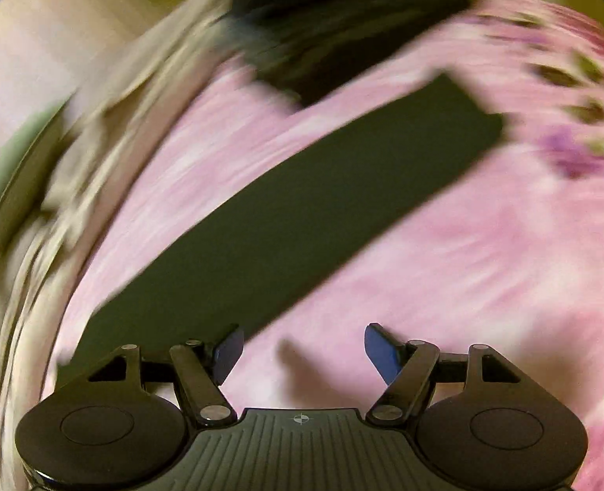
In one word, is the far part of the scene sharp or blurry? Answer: Blurry
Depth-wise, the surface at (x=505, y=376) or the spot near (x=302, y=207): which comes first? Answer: the surface at (x=505, y=376)
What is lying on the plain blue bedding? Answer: The bedding is pink, not blue
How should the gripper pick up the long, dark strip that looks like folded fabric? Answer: Pinch it across its narrow width and lift slowly so it doesn't unfold.
